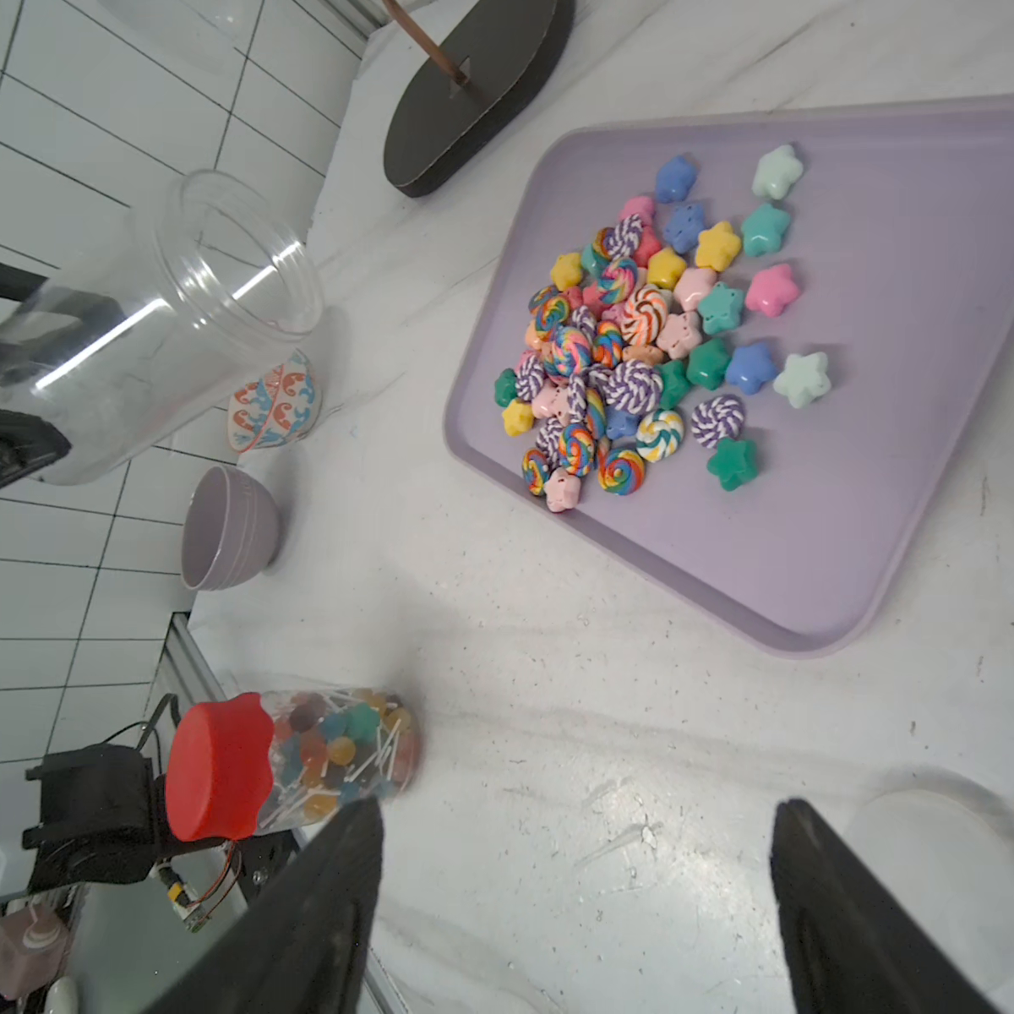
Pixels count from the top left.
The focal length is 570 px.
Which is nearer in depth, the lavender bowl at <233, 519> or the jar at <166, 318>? jar
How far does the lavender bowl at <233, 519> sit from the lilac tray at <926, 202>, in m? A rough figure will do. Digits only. 0.55
